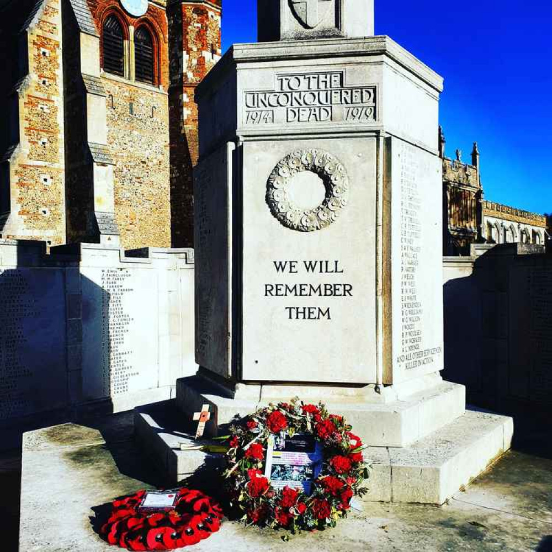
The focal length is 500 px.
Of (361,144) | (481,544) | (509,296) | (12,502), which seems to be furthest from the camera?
(509,296)

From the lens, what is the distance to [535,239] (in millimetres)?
48844

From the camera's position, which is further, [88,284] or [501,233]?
[501,233]

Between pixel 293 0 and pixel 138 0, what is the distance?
51.0 feet

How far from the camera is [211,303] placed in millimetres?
4789

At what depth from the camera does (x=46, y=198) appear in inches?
605

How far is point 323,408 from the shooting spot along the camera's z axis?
3750 mm

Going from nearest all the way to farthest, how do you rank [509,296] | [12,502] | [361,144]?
[361,144], [12,502], [509,296]

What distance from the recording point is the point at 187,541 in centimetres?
299

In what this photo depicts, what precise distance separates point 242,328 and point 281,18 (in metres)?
2.80

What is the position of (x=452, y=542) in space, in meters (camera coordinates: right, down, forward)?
(1.07, 1.62, 3.03)

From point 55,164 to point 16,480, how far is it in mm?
11939

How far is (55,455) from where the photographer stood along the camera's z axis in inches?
187

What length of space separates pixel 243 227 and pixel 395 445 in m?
2.15

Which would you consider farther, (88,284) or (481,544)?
(88,284)

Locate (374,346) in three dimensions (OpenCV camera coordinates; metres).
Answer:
(0.81, 0.59, 4.13)

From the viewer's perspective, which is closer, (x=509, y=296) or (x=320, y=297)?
(x=320, y=297)

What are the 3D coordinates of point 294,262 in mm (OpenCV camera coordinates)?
(156, -114, 4211)

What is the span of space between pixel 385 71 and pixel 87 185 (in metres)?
12.3

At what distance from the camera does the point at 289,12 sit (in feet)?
14.7

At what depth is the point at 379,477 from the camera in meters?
3.55

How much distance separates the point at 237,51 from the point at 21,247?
4.72 meters

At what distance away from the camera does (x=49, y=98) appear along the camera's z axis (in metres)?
15.4
